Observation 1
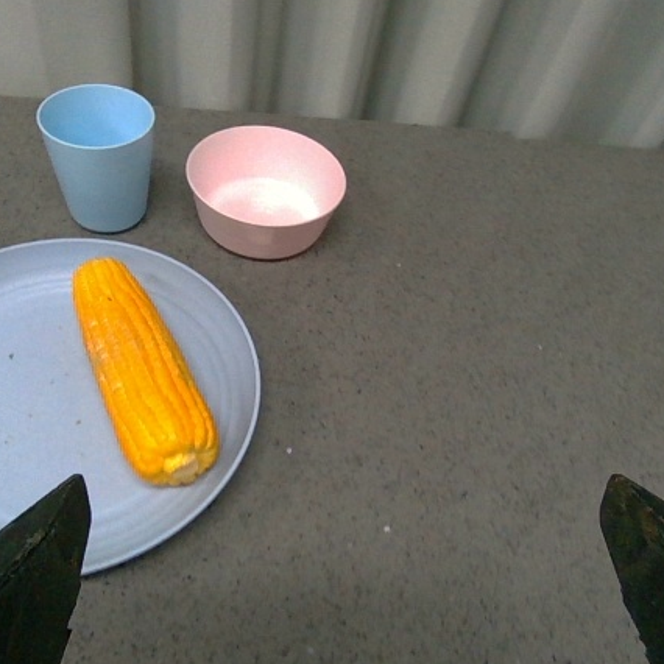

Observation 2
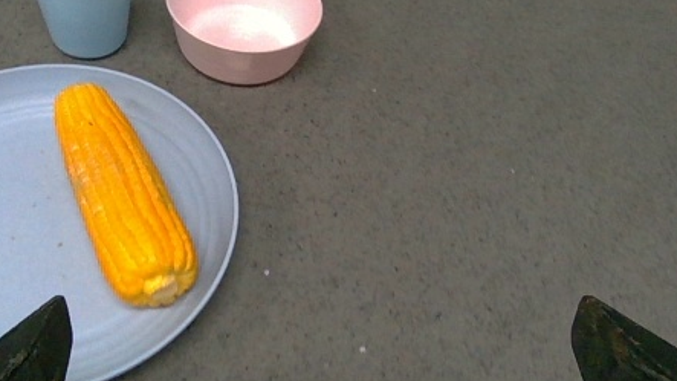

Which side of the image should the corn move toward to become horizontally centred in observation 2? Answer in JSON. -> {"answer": "right"}
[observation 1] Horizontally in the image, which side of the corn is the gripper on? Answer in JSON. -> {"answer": "right"}
